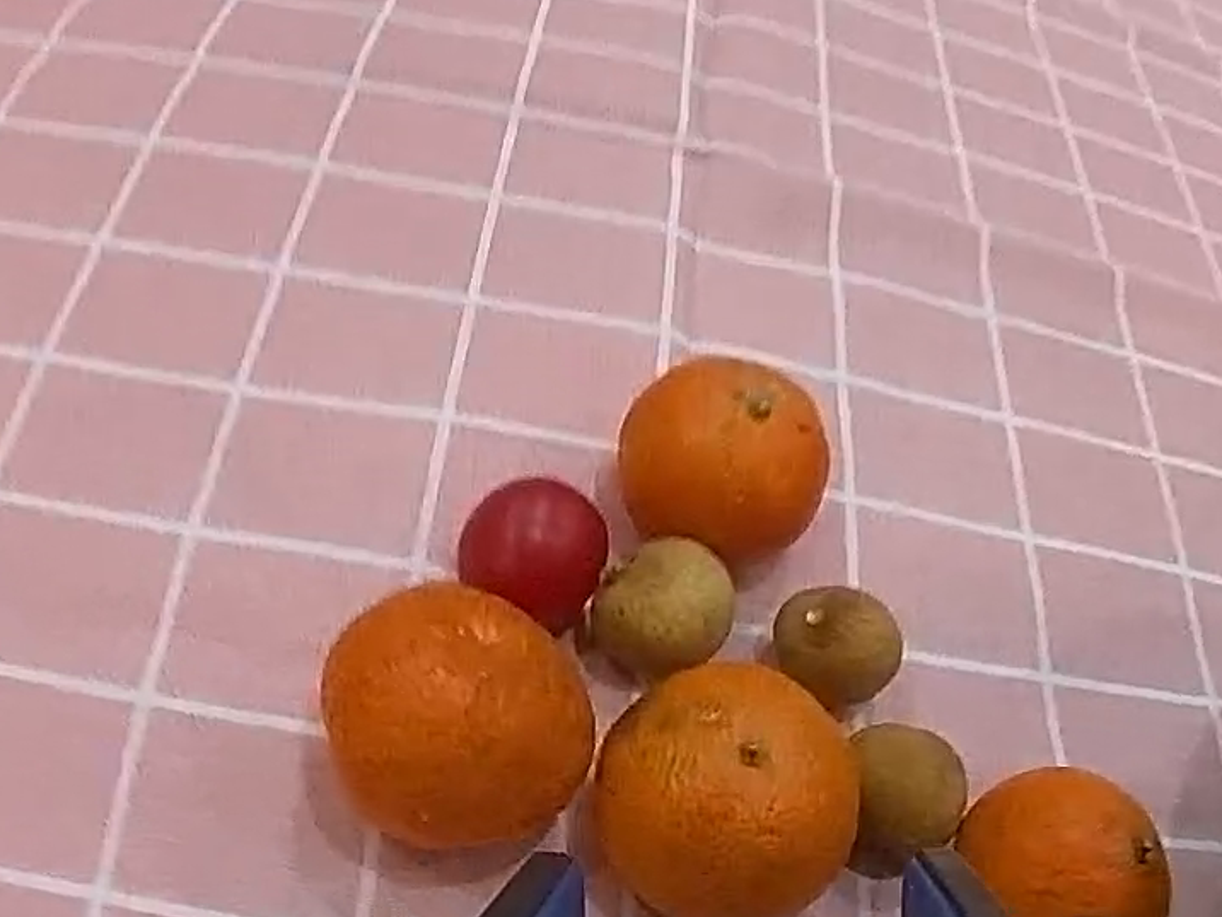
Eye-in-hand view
(1) Reading the picture as a north-up map, is the mandarin at <456, 721> further south than the red round fruit at <531, 543>?
Solution: yes
(2) If the image is revealed gradually from the bottom up, which of the mandarin at <456, 721> or the red round fruit at <531, 543> appears first?
Solution: the mandarin
